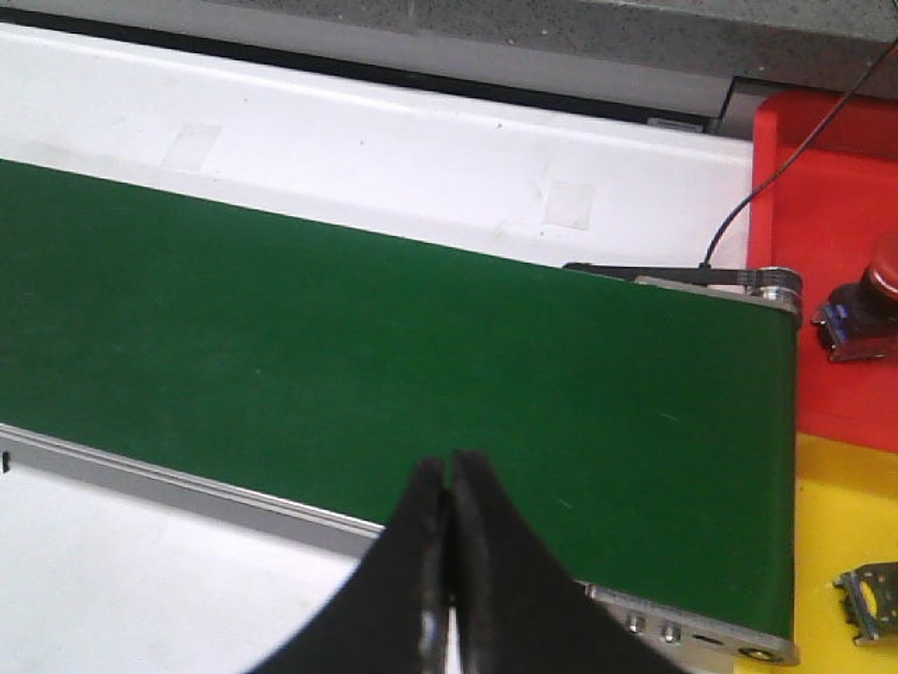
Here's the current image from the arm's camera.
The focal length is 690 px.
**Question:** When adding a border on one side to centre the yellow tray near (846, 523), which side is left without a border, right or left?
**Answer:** left

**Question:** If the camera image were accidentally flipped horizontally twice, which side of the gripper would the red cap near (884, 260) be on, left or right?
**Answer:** right

